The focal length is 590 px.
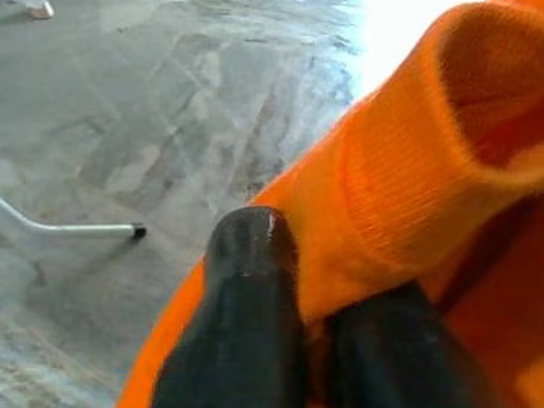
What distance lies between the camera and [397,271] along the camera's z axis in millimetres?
64

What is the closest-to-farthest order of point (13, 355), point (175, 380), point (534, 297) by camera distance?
1. point (175, 380)
2. point (534, 297)
3. point (13, 355)

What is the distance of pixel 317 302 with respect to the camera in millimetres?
71

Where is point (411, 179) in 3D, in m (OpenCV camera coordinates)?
(0.014, -0.002, 0.060)

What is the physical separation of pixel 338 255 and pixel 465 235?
0.014 meters

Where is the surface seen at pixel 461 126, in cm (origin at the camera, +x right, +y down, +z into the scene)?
(2.3, -0.9, 7.1)

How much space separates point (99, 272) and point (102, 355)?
16.2cm

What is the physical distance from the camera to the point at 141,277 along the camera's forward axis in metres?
0.999

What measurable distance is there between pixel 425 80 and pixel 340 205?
0.017m

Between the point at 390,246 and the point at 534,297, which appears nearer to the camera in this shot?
the point at 390,246

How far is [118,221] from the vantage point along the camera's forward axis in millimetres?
1090

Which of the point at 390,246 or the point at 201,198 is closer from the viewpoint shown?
the point at 390,246

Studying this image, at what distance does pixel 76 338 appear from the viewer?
35.25 inches

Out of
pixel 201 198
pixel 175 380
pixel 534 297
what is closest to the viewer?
pixel 175 380

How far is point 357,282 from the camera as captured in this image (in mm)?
67

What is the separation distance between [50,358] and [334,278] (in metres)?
0.895

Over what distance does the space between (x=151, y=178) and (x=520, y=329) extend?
114.5 cm

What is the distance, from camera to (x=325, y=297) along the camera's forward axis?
0.070m

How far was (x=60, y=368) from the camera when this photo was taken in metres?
0.857

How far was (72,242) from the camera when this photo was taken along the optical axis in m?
1.029

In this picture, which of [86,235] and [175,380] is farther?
[86,235]

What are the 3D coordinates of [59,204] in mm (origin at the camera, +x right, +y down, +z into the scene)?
(-403, 0, 1098)
